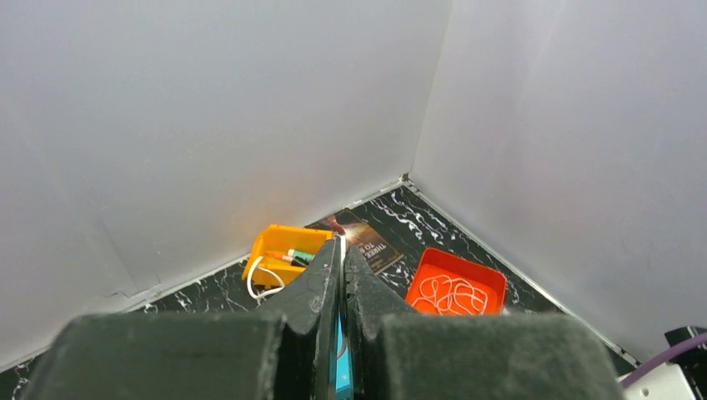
closest between pixel (558, 139) and pixel (248, 67)	Pixel (248, 67)
pixel (228, 259) camera distance	830 mm
pixel (558, 139) / pixel (82, 272) distance	938 mm
viewer distance to pixel (78, 276)	641 mm
3D dist pixel (78, 276) to pixel (248, 67)	482 mm
lens-to-pixel (649, 238) distance	644 mm
pixel (82, 272) range from camera	643 mm
measured distance pixel (142, 212) to pixel (228, 259)	235 mm
